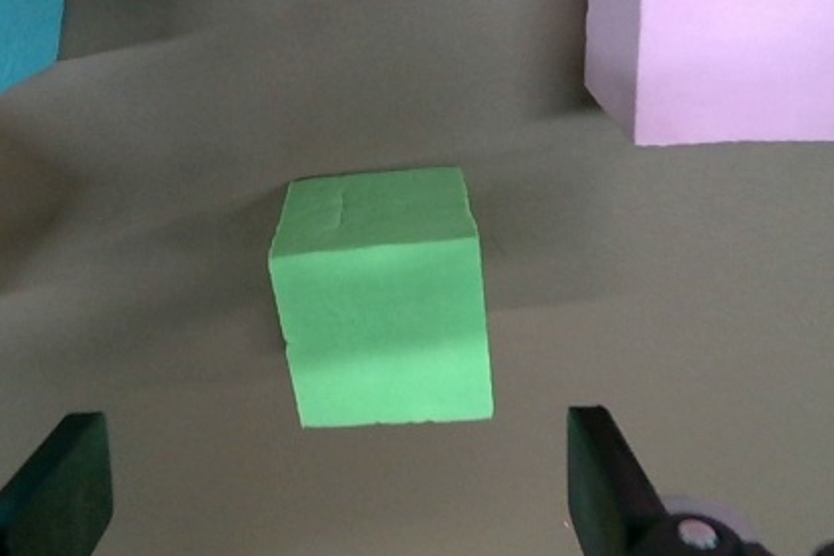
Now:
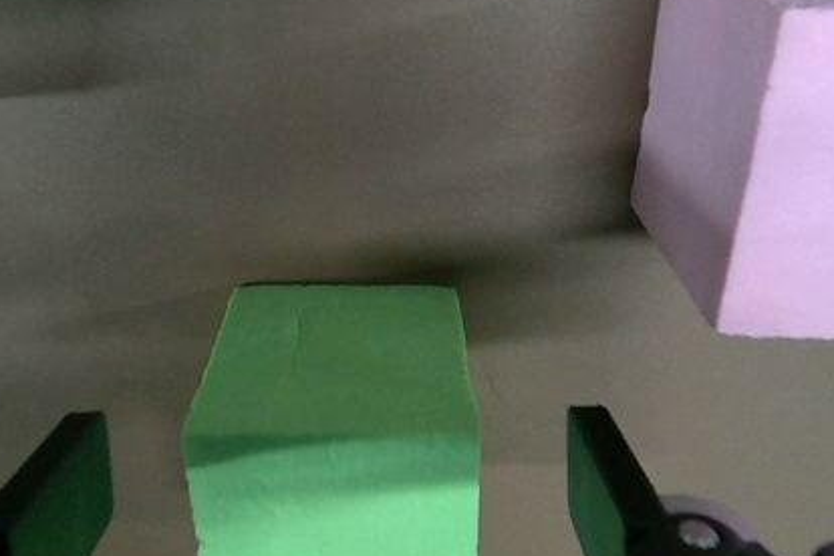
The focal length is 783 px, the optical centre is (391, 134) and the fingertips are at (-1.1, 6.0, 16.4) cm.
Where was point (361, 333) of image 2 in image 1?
[390, 197]
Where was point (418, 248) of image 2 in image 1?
[427, 137]
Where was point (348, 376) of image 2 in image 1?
[382, 220]
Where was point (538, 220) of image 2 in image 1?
[517, 106]
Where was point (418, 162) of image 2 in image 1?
[420, 70]
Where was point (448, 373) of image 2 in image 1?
[455, 211]
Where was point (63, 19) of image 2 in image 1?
out of view
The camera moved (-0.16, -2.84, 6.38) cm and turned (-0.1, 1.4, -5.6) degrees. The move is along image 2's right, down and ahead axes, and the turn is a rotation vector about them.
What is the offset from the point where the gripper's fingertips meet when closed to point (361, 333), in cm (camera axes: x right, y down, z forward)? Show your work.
Match in image 1: (390, 197)
Lens distortion: small
With the camera's turn undone = (390, 197) rotated by (0.1, -1.4, 5.6) degrees = (365, 194)
Disparity in y = 194 - 333 = -139 px
Pixels from centre = 194 - 134 = 60 px
Depth = (focal length · move down - pixels from centre · move ahead) / disparity = (783 · (-2.84) - 60 · 6.38) / (-139) = (-2223.72 - 382.8) / (-139) = -2606.52 / (-139) = 18.8 cm
Right of the camera = (x - centre x) · depth / focal length = (361 - 391) · 18.8 / 783 = -0.7 cm
Down from the camera = (y - centre y) · depth / focal length = (333 - 134) · 18.8 / 783 = 4.8 cm
Offset = (right, down, depth) - fingertips = (-0.7, 4.8, 18.8) - (-1.1, 6.0, 16.4) = (0.4, -1.2, 2.4) cm
Between the fingers? no
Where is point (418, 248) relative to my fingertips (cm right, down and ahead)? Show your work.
Match in image 1: (427, 137)
Lens distortion: small
With the camera's turn undone = (427, 137) rotated by (0.1, -1.4, 5.6) degrees = (407, 138)
Disparity in y = 138 - 248 = -110 px
Pixels from centre = 138 - 134 = 4 px
Depth = (focal length · move down - pixels from centre · move ahead) / disparity = (783 · (-2.84) - 4 · 6.38) / (-110) = (-2223.72 - 25.52) / (-110) = -2249.24 / (-110) = 20.4 cm
Right of the camera = (x - centre x) · depth / focal length = (418 - 391) · 20.4 / 783 = 0.7 cm
Down from the camera = (y - centre y) · depth / focal length = (248 - 134) · 20.4 / 783 = 3.0 cm
Offset = (right, down, depth) - fingertips = (0.7, 3.0, 20.4) - (-1.1, 6.0, 16.4) = (1.8, -3.0, 4.0) cm
Between the fingers? no
